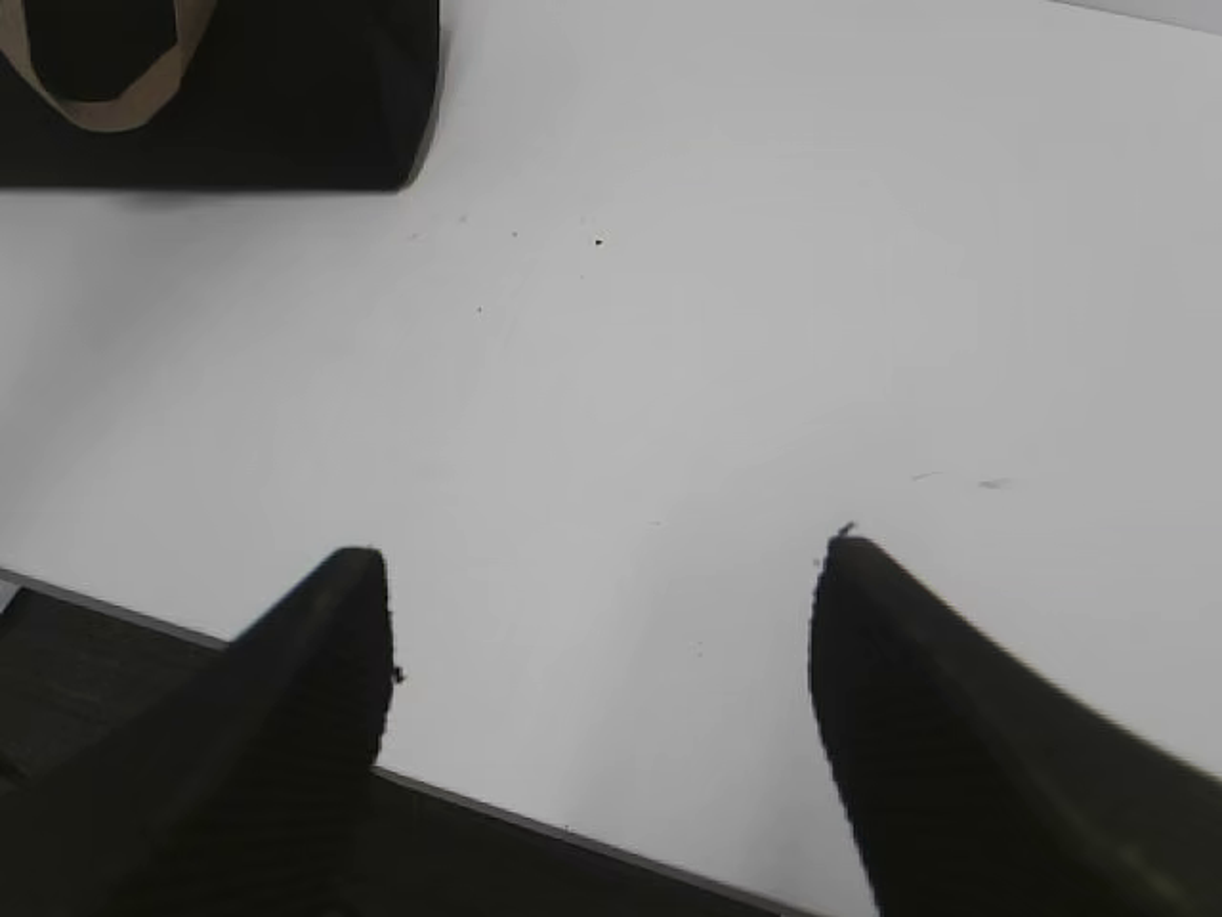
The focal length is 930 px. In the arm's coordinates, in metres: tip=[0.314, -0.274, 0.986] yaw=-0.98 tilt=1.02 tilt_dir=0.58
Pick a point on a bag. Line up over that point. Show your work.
Bag: at (220, 98)
Spot straight below the gripper: (592, 880)
Error right in the image: about -0.176 m
Error up in the image: about 0.339 m
Image right, in the arm's axes = (cos(yaw), sin(yaw)) = (cos(-0.98), sin(-0.98)) = (0.557, -0.830)
Image up, in the arm's axes = (-sin(yaw), cos(yaw)) = (0.830, 0.557)
Move = error right * image right + error up * image up = -0.176 * (0.557, -0.830) + 0.339 * (0.830, 0.557) = (0.183, 0.335) m
Goal = tip + move = (0.314, -0.274) + (0.183, 0.335) = (0.497, 0.061) m
Distance to move = sqrt(0.183^2 + 0.335^2) = 0.382 m
Lined up already (within 0.02 m)? 0.382 >= 0.02, so no
